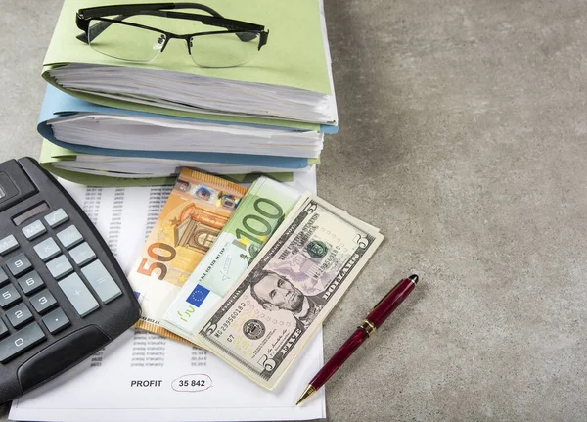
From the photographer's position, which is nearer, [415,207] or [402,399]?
[402,399]

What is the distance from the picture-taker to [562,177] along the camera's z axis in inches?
26.5

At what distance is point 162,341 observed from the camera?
23.0 inches

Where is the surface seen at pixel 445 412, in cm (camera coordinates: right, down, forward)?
(15, 20, 56)

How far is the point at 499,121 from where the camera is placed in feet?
2.33

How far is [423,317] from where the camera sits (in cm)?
60

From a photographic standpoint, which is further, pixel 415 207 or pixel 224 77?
pixel 415 207

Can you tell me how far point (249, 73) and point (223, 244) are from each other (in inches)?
7.5

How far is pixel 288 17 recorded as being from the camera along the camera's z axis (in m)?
0.61

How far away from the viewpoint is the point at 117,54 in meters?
0.54

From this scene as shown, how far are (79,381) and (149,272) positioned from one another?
0.42 ft

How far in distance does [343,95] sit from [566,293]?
36 centimetres

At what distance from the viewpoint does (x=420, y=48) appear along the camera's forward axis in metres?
0.76

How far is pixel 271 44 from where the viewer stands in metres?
0.58

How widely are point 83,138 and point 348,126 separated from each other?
318mm

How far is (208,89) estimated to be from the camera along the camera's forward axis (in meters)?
0.56

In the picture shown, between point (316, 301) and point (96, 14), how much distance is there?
1.20 feet

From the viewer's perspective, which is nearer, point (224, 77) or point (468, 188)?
point (224, 77)

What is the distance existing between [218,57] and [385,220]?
0.26 m

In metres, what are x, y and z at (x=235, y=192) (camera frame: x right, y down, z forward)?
(-0.07, -0.02, 0.66)

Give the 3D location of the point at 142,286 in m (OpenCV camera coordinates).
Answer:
(-0.16, 0.08, 0.60)
